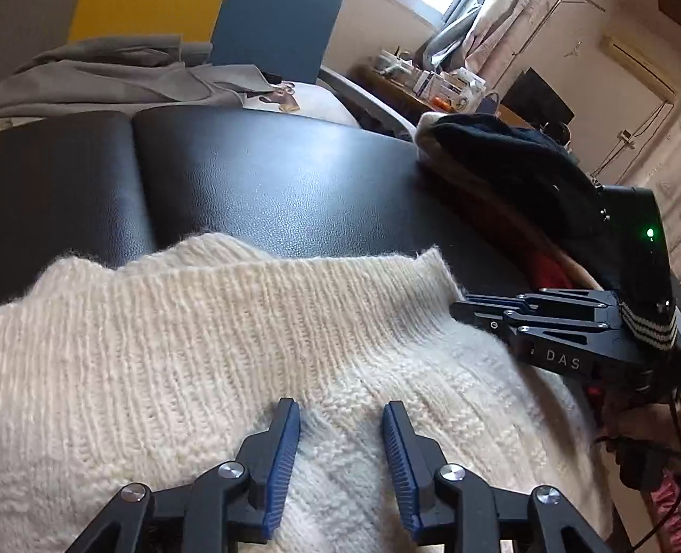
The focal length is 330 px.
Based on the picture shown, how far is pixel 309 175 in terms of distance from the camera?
0.31 meters

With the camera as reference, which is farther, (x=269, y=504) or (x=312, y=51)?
(x=312, y=51)

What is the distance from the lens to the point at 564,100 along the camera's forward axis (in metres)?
1.93

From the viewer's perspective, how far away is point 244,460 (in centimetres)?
7.8

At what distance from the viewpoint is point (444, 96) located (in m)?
1.23

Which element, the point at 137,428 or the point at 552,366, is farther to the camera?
the point at 552,366

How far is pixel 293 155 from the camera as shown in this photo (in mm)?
328

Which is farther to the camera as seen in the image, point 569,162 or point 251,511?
point 569,162

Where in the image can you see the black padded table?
(260, 175)

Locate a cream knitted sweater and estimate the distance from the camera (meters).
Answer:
[197,355], 0.119 meters

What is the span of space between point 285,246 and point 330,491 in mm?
163

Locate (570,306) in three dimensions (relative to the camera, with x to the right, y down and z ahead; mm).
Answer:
(150, 14, 173)

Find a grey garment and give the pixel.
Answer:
[96, 78]

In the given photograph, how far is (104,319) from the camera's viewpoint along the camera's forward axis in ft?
0.36

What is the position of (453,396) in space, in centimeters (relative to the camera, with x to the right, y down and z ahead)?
(5.5, 5.7, 14.4)

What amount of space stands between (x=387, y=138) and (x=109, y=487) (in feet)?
1.88

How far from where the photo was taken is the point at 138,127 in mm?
263

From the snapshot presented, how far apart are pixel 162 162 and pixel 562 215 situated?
45.0 cm

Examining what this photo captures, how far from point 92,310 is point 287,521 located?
114mm

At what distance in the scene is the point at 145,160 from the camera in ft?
0.76
